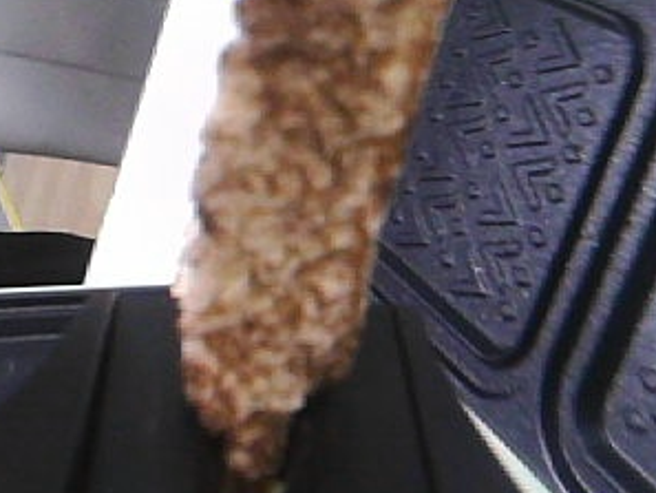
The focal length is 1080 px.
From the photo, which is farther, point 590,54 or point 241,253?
point 590,54

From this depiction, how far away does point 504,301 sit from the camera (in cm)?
34.4

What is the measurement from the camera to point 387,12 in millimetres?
81

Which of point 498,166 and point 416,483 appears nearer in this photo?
point 416,483

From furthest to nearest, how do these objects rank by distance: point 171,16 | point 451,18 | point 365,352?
point 171,16 > point 451,18 > point 365,352

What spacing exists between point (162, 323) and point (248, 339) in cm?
1.8

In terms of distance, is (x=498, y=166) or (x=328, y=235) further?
(x=498, y=166)

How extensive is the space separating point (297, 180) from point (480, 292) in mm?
273

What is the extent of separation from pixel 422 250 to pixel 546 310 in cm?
6.6

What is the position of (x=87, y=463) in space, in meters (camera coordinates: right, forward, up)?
(-0.019, 0.088, -0.017)

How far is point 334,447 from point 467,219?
0.915 ft

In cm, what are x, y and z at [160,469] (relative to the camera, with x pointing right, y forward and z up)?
(-1.4, 8.9, -1.8)

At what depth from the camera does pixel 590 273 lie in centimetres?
31.4

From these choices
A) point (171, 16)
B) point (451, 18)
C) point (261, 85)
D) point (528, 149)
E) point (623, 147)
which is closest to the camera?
point (261, 85)

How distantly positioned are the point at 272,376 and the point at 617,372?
8.99 inches

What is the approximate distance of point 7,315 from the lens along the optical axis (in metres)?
0.36

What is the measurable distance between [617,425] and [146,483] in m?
0.24

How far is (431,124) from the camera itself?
38.7cm

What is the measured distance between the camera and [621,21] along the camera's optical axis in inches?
12.28

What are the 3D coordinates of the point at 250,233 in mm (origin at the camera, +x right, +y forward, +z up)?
(-6, 88, 1)

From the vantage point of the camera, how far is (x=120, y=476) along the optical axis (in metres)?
0.09

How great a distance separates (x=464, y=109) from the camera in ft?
1.22

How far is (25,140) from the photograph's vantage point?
1371 mm
